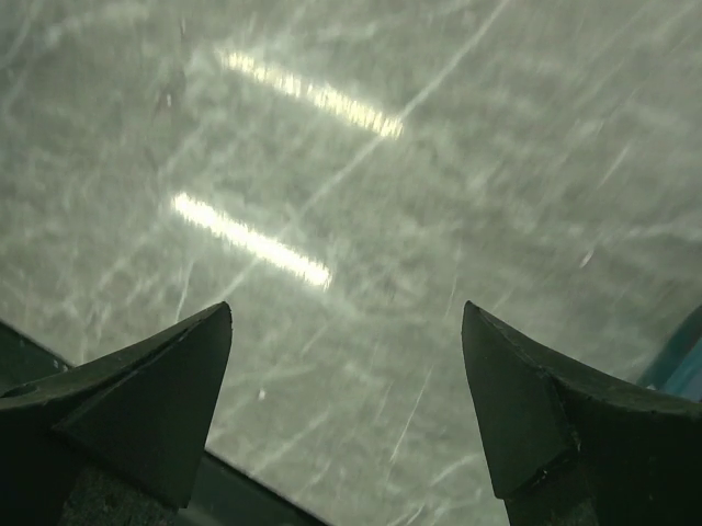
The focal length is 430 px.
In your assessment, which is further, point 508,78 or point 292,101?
point 292,101

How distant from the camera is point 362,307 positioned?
322 millimetres

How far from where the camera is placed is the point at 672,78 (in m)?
0.260

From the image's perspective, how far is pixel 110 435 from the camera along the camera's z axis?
78mm

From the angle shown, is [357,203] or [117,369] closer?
[117,369]

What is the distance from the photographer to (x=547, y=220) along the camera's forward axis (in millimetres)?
286

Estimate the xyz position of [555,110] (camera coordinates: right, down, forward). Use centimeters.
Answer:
(12.7, -9.7, 27.7)

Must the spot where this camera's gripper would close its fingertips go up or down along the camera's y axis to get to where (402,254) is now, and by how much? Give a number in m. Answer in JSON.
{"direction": "up", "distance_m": 0.023}

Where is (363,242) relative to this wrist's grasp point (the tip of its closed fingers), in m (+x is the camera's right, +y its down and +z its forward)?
(0.008, -0.032, 0.167)

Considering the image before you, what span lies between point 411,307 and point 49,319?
1.089 ft

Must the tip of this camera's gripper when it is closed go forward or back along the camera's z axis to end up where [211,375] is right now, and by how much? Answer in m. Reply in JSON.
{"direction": "back", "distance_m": 0.019}

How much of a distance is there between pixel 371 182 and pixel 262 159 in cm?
8.6

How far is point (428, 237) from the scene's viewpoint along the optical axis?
305 millimetres

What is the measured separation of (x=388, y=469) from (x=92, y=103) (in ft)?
1.251

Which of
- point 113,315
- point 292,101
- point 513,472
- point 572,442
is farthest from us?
point 113,315

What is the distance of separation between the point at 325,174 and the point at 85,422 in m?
0.262

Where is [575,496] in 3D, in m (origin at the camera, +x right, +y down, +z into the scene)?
(0.037, 0.040, 0.073)

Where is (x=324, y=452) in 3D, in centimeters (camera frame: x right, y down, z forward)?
(-2.8, 15.3, 34.3)

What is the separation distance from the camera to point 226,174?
0.334m

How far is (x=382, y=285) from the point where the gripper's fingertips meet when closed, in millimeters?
169

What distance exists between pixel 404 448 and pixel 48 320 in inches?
13.29

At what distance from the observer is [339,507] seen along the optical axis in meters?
0.346

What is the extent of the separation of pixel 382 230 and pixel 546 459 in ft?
0.786

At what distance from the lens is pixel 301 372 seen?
33.9 cm

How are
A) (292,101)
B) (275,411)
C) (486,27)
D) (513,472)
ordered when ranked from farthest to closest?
(275,411)
(292,101)
(486,27)
(513,472)

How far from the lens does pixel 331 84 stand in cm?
30.8
